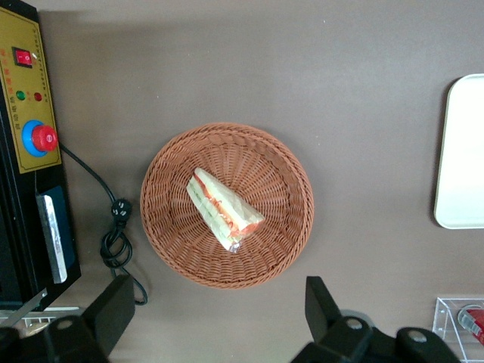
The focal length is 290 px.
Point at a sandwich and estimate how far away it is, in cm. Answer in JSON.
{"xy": [224, 211], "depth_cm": 44.1}
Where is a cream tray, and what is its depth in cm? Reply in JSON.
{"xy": [463, 151], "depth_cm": 50.3}
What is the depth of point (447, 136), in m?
0.497
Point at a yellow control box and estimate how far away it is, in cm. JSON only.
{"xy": [30, 113], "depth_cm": 45.5}
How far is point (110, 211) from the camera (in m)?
0.564
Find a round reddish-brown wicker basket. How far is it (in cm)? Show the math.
Pixel: (167, 228)
Endpoints: (140, 206), (314, 206)
Size in the image = 314 − 140 = 174 px
Real size ≈ 29.3 cm
Distance from the camera = focal length × real size ÷ size in the image = 290 × 29.3 ÷ 174 = 48.8 cm
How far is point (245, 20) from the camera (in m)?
0.476
